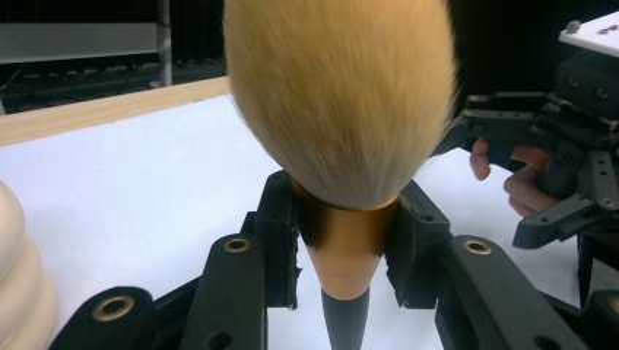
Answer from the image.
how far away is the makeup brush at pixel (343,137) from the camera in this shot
The camera is 6.4 centimeters from the makeup brush at pixel (343,137).
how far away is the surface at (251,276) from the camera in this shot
The camera is 6.2 centimeters from the surface at (251,276).
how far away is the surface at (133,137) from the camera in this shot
The camera is 35.4 centimeters from the surface at (133,137).
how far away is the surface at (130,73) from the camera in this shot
The camera is 200.0 centimeters from the surface at (130,73).
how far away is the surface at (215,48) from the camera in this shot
The camera is 213.1 centimeters from the surface at (215,48).
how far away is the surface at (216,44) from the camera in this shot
The camera is 205.9 centimeters from the surface at (216,44).
